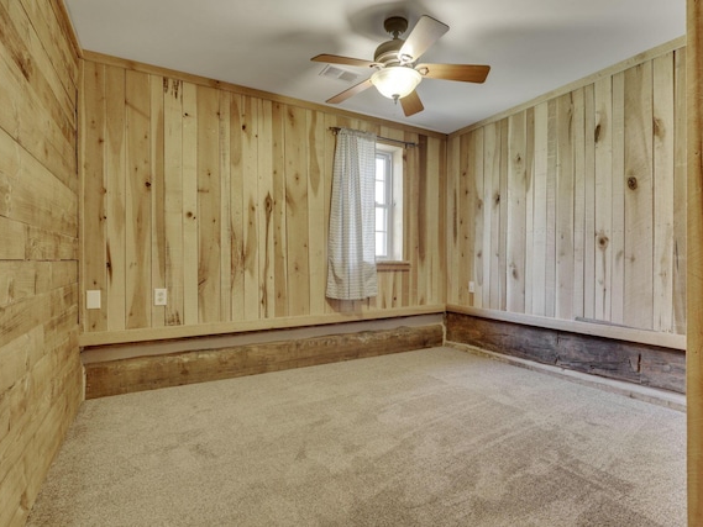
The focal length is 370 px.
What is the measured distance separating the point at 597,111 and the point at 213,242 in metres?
3.13

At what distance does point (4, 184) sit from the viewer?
4.05ft

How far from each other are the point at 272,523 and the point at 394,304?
268cm

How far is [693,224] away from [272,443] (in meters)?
1.90

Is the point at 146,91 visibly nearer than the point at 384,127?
Yes

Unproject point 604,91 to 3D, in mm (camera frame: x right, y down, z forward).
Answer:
(1885, -1277, 2694)

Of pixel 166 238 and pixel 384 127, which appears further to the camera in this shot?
pixel 384 127

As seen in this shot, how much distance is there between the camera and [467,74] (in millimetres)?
2185

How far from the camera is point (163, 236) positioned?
2.76 m

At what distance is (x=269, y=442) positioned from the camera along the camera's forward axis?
1.89 metres

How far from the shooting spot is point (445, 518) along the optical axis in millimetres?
1316

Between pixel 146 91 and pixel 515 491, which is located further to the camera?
pixel 146 91

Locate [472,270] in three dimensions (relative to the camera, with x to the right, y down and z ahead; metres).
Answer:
(1.28, 0.08, 3.83)

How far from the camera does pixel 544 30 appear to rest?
2218 millimetres

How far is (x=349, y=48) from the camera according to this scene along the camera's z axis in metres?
2.46

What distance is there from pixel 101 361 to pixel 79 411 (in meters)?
0.38

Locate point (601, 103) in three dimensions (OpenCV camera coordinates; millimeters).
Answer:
(1876, -1207, 2721)

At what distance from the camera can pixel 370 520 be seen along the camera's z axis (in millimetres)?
1317

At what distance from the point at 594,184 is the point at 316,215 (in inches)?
89.3

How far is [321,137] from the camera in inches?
132

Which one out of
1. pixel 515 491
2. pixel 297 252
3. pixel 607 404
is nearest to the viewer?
pixel 515 491

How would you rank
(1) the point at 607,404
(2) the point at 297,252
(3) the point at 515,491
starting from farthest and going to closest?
(2) the point at 297,252 → (1) the point at 607,404 → (3) the point at 515,491

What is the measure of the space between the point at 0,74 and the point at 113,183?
1.48m
